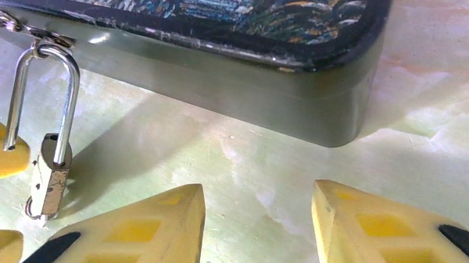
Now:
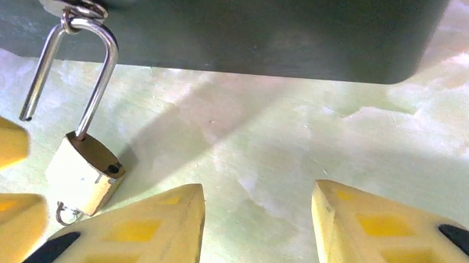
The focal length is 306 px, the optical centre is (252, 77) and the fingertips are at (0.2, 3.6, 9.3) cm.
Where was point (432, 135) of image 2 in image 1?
[450, 158]
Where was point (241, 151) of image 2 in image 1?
[260, 166]
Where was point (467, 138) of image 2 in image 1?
out of view
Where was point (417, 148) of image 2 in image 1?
[434, 171]
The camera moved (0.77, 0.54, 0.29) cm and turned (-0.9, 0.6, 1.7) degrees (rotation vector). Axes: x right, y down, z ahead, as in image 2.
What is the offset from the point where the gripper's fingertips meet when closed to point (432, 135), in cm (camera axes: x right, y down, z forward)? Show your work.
Same point in image 1: (450, 158)
Lens distortion: small
Corrected for the turn = (450, 158) rotated by (0.9, -0.6, -1.7) degrees = (447, 147)
Disparity in x = 447 - 432 = 15 px
Pixels from centre = 447 - 252 = 195 px
Depth = (focal length × move right - pixels from centre × move ahead) / disparity = (306 × 0.77 - 195 × 0.29) / 15 = (235.62 - 56.55) / 15 = 179.07 / 15 = 11.9 cm
Right of the camera = (x - centre x) × depth / focal length = (432 - 252) × 11.9 / 306 = 7.0 cm
Down from the camera = (y - centre y) × depth / focal length = (135 - 77) × 11.9 / 306 = 2.3 cm
Offset = (right, down, depth) - fingertips = (7.0, 2.3, 11.9) - (0.2, 3.6, 9.3) = (6.8, -1.3, 2.6) cm
Would the fingertips close on that exact spot? no
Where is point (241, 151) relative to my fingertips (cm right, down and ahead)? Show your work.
Same point in image 1: (260, 166)
Lens distortion: small
Corrected for the turn = (260, 166) rotated by (0.9, -0.6, -1.7) degrees = (259, 161)
Disparity in x = 259 - 241 = 18 px
Pixels from centre = 259 - 252 = 7 px
Depth = (focal length × move right - pixels from centre × move ahead) / disparity = (306 × 0.77 - 7 × 0.29) / 18 = (235.62 - 2.03) / 18 = 233.59 / 18 = 13.0 cm
Right of the camera = (x - centre x) × depth / focal length = (241 - 252) × 13.0 / 306 = -0.5 cm
Down from the camera = (y - centre y) × depth / focal length = (151 - 77) × 13.0 / 306 = 3.1 cm
Offset = (right, down, depth) - fingertips = (-0.5, 3.1, 13.0) - (0.2, 3.6, 9.3) = (-0.7, -0.5, 3.7) cm
Would the fingertips close on that exact spot? no
